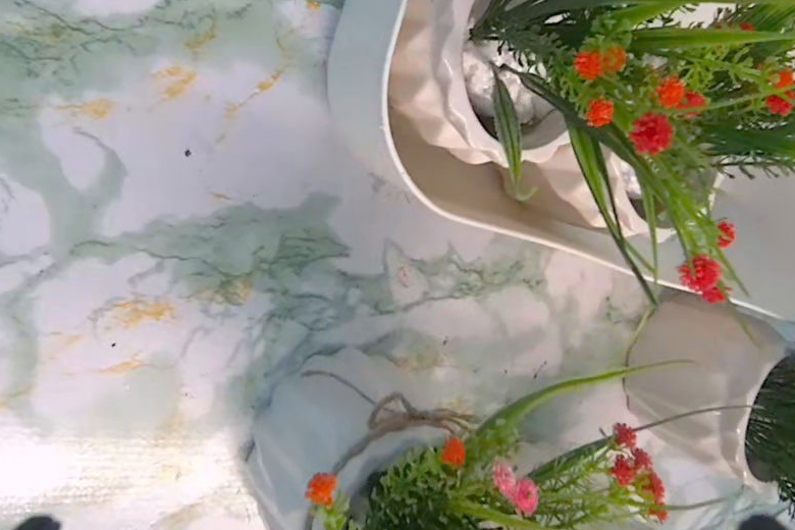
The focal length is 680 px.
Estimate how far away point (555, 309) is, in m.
0.414
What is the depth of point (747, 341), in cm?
40.5
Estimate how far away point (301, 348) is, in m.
0.332
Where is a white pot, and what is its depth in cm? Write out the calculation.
Position in the image: (730, 349)
Endpoints: (633, 374), (753, 396)
Size in pixels = √((753 − 633)² + (396 − 374)²) = 122 px
Actual size ≈ 7.2 cm
Depth = focal length × actual size / size in pixels = 680 × 7.2 / 122 = 40.1 cm
